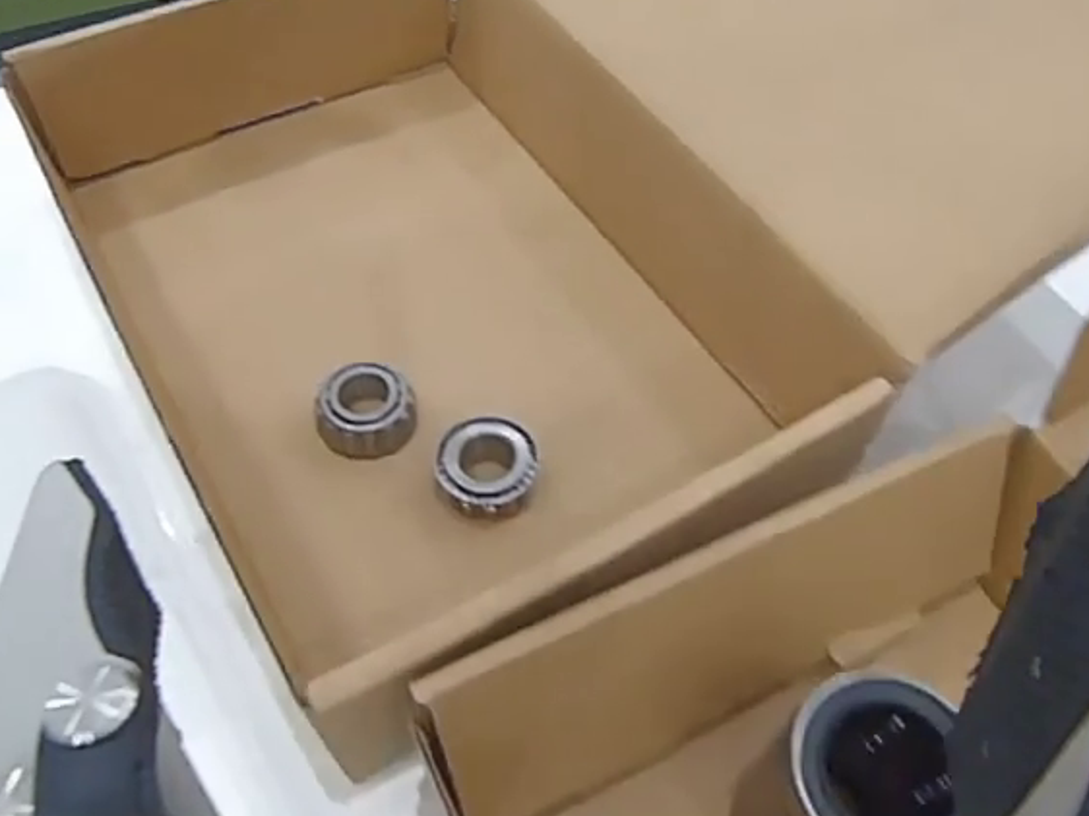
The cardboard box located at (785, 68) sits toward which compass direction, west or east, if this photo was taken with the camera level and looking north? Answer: east
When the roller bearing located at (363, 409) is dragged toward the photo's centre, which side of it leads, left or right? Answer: right
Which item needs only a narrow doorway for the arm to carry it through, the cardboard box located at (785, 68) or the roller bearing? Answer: the roller bearing
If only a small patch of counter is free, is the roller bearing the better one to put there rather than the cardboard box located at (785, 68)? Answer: yes
